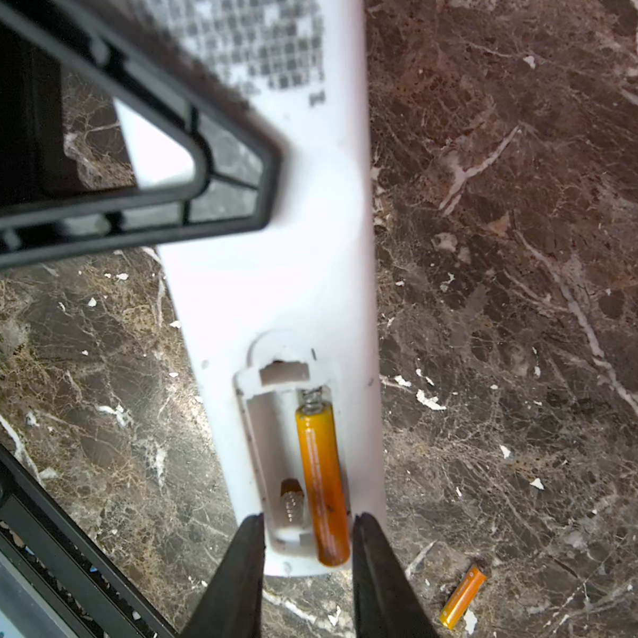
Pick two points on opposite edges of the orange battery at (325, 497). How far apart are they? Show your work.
Actual span ≈ 4.7 cm
Edges: (312, 400), (335, 565)
Span in the image = √((335 − 312)² + (565 − 400)²) = 167 px
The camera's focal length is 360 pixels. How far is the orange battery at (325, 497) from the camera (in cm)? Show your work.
Depth = focal length × actual span ÷ span in the image = 360 × 4.7 ÷ 167 = 10.1 cm
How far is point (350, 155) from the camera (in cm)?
6.9
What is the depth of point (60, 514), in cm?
28.1
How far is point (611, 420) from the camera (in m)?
0.232
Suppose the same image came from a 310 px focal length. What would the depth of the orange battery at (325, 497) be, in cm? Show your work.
Depth = focal length × actual span ÷ span in the image = 310 × 4.7 ÷ 167 = 8.7 cm
